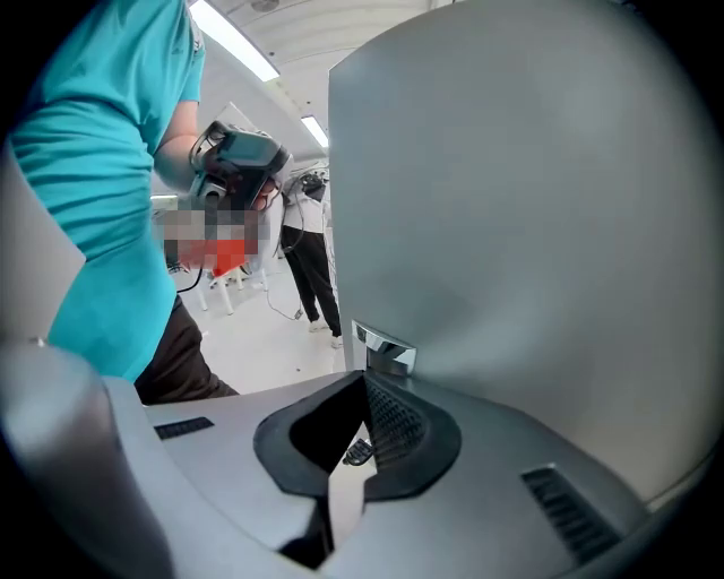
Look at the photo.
Between the spot at pixel <278, 309> and the spot at pixel <351, 379>, the one that comes first in depth is the spot at pixel <351, 379>.
Seen from the camera, of the spot at pixel <250, 285> and the spot at pixel <334, 348> the further one is the spot at pixel <250, 285>.
The z-distance from the camera to the spot at pixel <324, 368> is 42.6 inches.
The estimated depth of the spot at pixel <372, 394> from the camera is 3.6 inches.
In camera coordinates, the spot at pixel <404, 407> has a depth of 2.8 inches.
Straight-line distance, the spot at pixel <404, 407> to the spot at pixel <334, 348>: 49.4 inches.
